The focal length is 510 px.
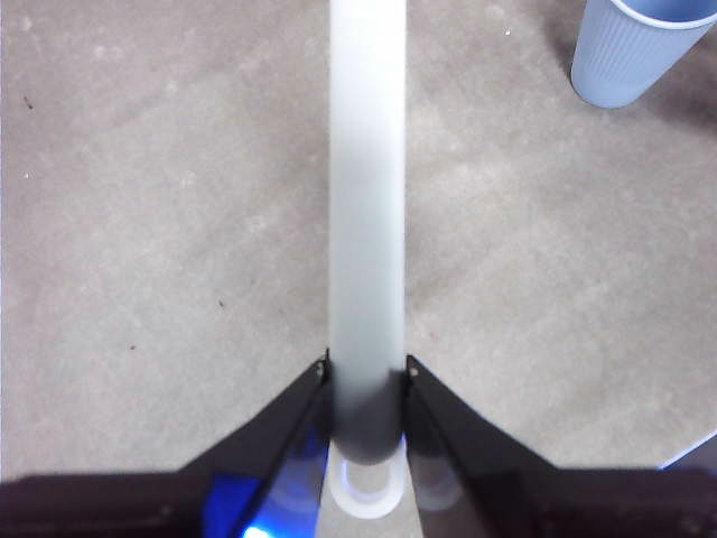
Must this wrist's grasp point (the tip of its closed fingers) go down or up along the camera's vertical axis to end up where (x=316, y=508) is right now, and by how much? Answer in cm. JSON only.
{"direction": "down", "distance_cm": 2.7}

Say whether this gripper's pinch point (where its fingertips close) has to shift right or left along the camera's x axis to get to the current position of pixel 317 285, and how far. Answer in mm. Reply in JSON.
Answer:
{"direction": "left", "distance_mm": 37}

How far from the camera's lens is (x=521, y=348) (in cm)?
35.1

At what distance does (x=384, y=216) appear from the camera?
0.370 feet

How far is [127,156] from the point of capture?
1.402ft

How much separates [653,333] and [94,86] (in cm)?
48.9

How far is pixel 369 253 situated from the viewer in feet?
0.374

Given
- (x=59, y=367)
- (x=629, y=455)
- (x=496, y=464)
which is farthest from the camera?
(x=59, y=367)

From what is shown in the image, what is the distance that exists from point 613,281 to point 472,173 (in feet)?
0.417

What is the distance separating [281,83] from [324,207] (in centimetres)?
12.0

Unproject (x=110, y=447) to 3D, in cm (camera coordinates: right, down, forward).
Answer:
(-18.3, 12.7, 36.4)

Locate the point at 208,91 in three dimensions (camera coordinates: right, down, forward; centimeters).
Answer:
(-13.5, -15.2, 43.5)

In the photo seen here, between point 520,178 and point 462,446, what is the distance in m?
0.328

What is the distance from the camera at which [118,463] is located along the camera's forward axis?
36.0 cm

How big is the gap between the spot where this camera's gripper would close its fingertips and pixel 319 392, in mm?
25

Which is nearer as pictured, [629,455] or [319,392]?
[319,392]

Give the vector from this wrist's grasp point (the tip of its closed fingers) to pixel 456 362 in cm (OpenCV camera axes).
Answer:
(6.2, 3.8, 22.0)

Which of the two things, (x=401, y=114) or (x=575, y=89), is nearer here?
(x=401, y=114)

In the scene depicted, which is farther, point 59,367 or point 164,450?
point 59,367

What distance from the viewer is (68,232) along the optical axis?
16.32 inches

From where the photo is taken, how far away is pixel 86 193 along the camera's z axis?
16.63 inches

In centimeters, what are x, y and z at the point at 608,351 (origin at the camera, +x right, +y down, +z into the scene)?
(16.3, 5.5, 34.4)

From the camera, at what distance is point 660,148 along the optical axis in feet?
1.234

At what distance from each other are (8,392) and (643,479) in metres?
0.450

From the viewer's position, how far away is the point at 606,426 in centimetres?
33.2

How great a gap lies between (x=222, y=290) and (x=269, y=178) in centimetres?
9.7

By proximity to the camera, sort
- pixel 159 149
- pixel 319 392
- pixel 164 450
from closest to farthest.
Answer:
pixel 319 392 < pixel 164 450 < pixel 159 149
